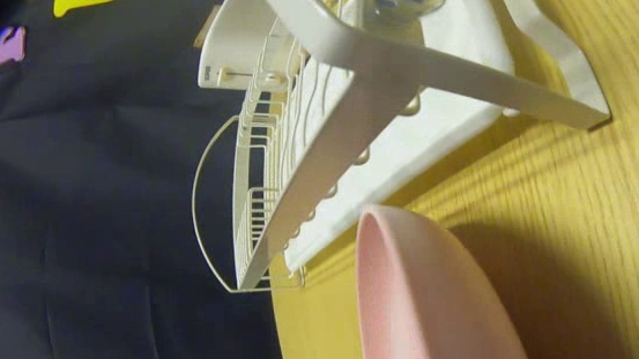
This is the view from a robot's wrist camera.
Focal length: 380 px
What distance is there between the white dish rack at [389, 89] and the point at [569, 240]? approx. 8.8 cm
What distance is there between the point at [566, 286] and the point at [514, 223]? approx. 3.9 cm
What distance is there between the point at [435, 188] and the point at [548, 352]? approx. 11.5 cm
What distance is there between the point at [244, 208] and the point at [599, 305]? approx. 39.2 cm
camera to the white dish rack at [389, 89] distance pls approx. 8.5 cm
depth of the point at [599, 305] approx. 9.1 cm
